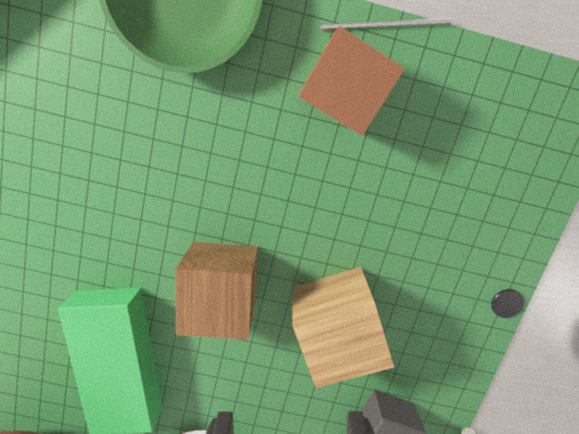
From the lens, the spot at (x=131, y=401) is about 27.2 cm away.
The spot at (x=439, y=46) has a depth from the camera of 22.8 cm.
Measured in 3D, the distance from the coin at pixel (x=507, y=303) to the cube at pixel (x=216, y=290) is 19.2 cm.
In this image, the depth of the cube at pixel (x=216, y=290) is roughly 22.7 cm.
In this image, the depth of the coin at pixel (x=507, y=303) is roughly 27.3 cm.
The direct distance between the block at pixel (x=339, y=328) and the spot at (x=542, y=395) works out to 18.6 cm.
